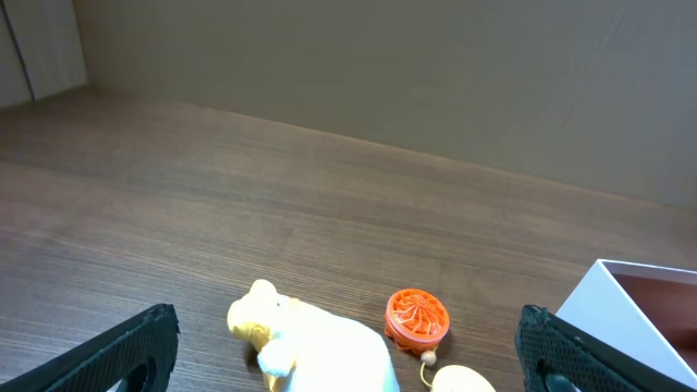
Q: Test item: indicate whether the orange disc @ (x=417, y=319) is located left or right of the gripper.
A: Right
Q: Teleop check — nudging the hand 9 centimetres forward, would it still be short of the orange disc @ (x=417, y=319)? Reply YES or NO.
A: YES
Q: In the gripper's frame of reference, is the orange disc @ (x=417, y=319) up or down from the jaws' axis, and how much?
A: Down by 14.2 centimetres
